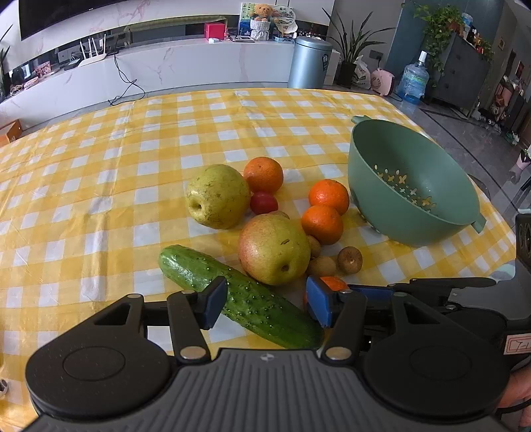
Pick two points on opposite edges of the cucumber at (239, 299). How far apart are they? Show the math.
True span: about 3.7 cm
Opposite edges: (229, 318), (252, 278)
Span in pixels = sqrt((252 - 229)^2 + (318 - 278)^2) = 46 px
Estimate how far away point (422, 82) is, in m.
1.79
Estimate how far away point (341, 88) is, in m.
1.76
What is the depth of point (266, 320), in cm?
17.5
